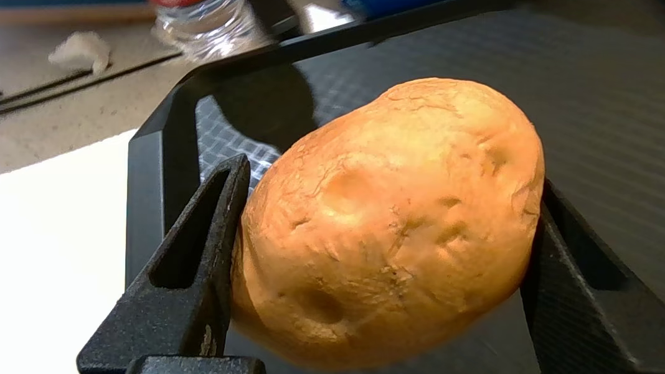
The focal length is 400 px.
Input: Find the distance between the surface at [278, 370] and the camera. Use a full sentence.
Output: The distance between the lens and the surface at [278, 370] is 0.221 m.
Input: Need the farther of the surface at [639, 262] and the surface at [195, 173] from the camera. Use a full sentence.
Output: Of the surface at [639, 262] and the surface at [195, 173], the more remote from the camera is the surface at [195, 173].
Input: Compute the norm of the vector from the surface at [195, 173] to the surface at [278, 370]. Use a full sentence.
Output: The surface at [195, 173] and the surface at [278, 370] sit about 0.143 m from each other.
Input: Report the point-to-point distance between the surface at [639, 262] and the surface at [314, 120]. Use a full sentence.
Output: The direct distance between the surface at [639, 262] and the surface at [314, 120] works out to 0.218 m.
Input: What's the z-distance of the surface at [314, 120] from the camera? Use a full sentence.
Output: From where the picture was taken, the surface at [314, 120] is about 0.293 m away.
